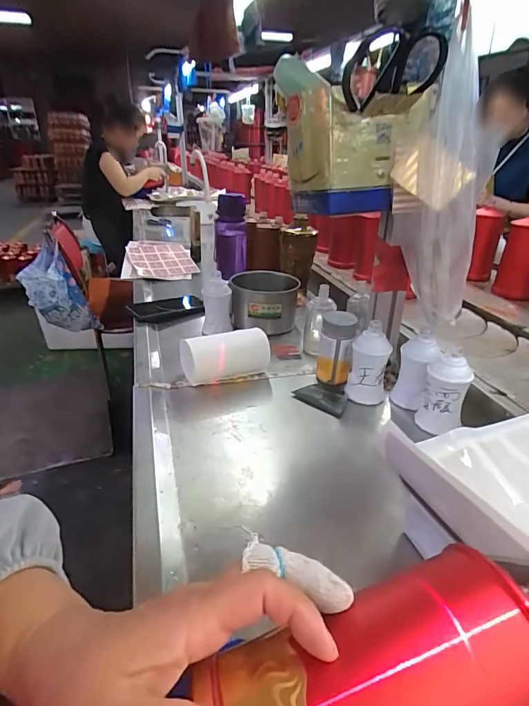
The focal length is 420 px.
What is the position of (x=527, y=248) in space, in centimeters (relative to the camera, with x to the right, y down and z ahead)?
(58.5, -23.2, 92.2)

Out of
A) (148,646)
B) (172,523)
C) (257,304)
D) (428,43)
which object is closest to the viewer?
(148,646)

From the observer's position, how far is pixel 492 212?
1.06 m

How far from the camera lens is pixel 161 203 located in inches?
89.93

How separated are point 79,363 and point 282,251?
1.37 meters

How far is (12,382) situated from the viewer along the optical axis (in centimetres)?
184.4

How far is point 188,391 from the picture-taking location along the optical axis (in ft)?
2.08

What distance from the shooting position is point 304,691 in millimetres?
180

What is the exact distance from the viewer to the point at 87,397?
1652mm

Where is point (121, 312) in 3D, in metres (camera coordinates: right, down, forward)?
(-0.532, -0.151, 1.549)

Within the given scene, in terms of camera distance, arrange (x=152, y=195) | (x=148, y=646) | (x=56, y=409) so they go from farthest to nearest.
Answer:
(x=152, y=195), (x=56, y=409), (x=148, y=646)

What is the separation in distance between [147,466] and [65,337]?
2123 millimetres

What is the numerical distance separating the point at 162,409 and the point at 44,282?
2.978ft

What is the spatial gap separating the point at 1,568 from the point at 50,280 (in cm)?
120.6

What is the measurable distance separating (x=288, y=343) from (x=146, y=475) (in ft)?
1.31

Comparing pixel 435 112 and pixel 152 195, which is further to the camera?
pixel 152 195

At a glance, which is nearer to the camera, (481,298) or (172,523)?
(172,523)

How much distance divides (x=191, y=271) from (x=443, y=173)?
2.629 ft

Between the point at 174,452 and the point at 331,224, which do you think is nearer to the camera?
the point at 174,452

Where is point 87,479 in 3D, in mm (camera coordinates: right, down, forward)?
(-544, 389, 1276)

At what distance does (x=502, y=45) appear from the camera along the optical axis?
127.1cm

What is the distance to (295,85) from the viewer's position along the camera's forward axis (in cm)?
52.0

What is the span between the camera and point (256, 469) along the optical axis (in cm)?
48.2
